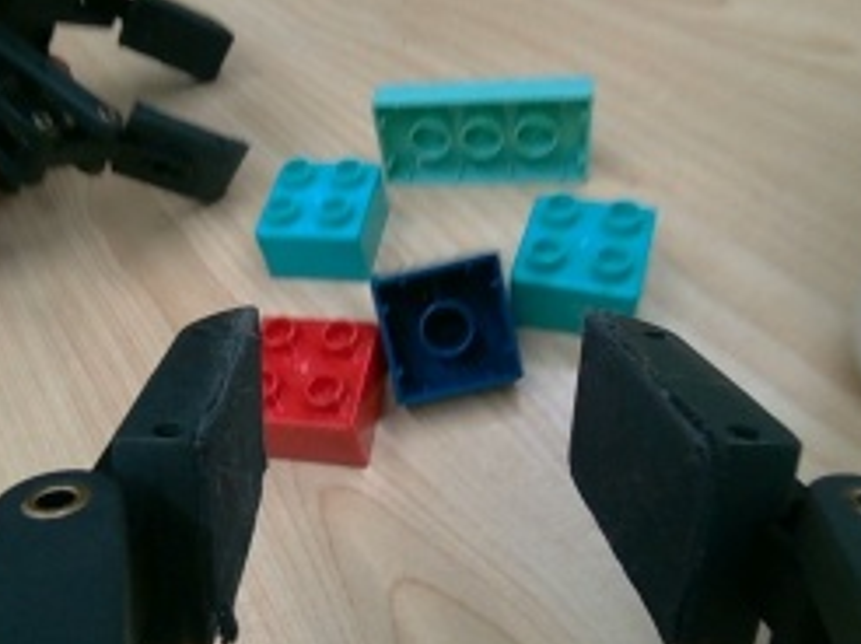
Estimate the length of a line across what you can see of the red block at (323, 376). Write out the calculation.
True size ~ 3.4 cm
Opposite edges: (323, 320), (323, 460)
Size in the image = 460 - 320 = 140 px
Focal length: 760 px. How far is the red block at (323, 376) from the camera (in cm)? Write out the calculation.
Distance = focal length * true size / size in the image = 760 * 3.4 / 140 = 18.5 cm
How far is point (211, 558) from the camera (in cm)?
7.6
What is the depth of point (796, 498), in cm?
7.2
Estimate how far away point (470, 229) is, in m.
0.231
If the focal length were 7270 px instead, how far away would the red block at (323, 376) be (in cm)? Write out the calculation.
Distance = focal length * true size / size in the image = 7270 * 3.4 / 140 = 176.6 cm
